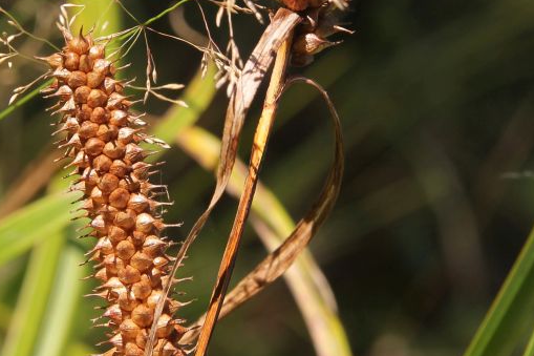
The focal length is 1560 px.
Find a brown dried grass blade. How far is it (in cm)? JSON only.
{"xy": [300, 228], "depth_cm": 15.0}
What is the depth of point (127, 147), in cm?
13.0
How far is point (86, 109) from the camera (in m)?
0.129
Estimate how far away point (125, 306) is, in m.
0.131
